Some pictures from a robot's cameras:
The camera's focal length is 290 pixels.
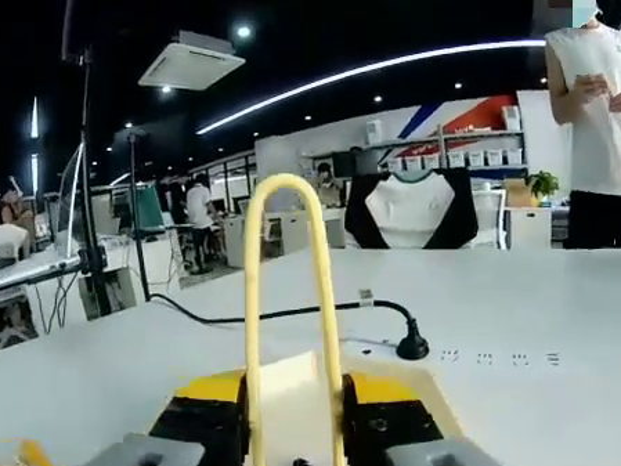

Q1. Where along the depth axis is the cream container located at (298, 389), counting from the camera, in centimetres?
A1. The depth is 24.1 centimetres.

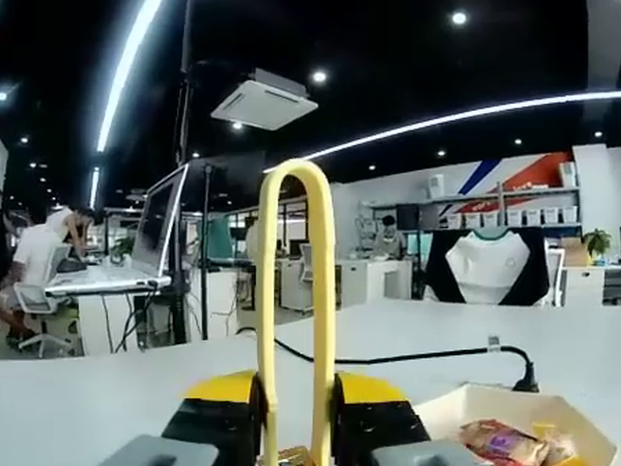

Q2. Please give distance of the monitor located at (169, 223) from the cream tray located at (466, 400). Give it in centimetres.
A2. 57.0 centimetres

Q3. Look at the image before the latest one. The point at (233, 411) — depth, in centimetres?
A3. 7.0 centimetres.

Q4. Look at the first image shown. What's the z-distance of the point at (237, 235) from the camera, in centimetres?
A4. Roughly 409.6 centimetres.

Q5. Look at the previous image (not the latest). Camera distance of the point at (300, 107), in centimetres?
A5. Maybe 513.8 centimetres.

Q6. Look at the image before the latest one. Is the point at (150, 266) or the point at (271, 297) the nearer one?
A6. The point at (271, 297).

